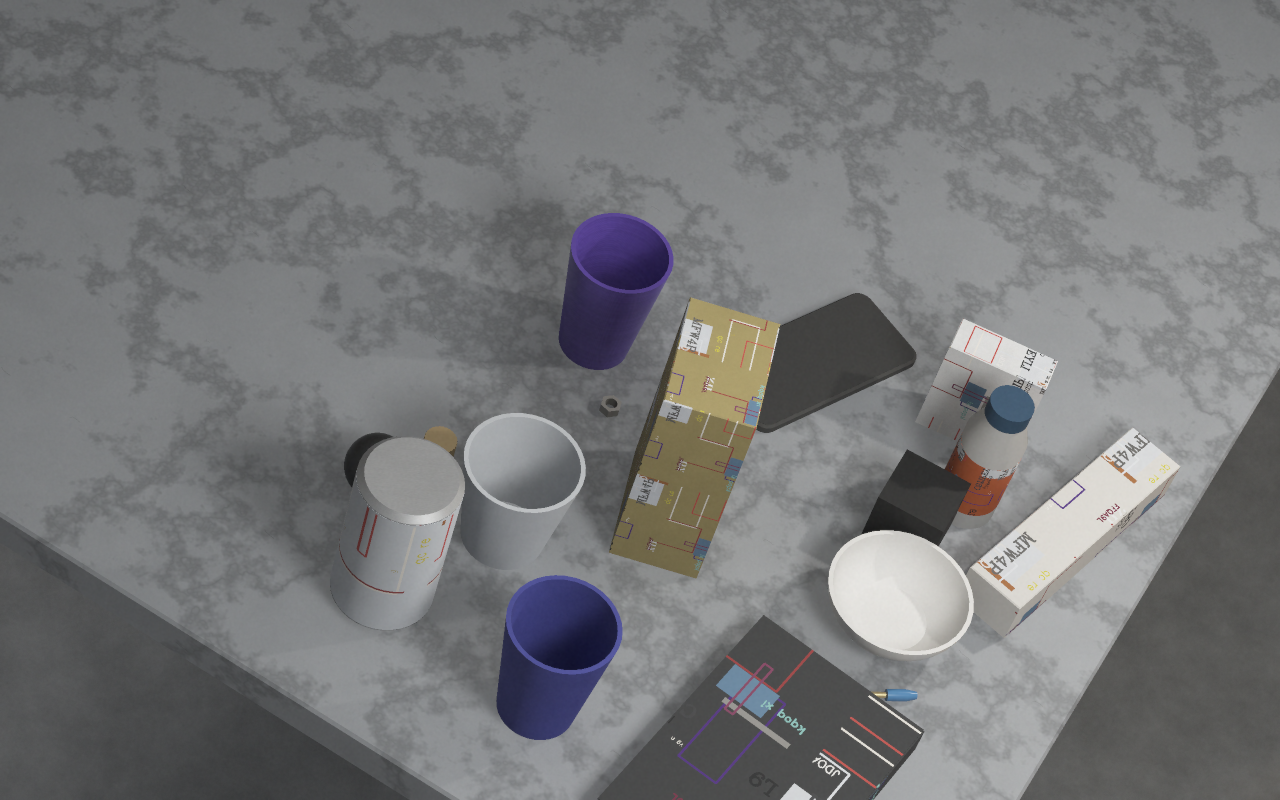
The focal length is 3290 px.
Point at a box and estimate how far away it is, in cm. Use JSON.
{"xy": [1069, 531], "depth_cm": 217.0}
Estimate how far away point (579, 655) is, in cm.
202.3
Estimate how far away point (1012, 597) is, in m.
2.12
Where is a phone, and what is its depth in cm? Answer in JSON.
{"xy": [830, 359], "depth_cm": 225.4}
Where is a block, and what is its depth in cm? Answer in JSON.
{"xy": [918, 500], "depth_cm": 214.2}
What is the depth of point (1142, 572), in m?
2.21
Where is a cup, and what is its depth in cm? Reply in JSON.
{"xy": [611, 287], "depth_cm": 213.6}
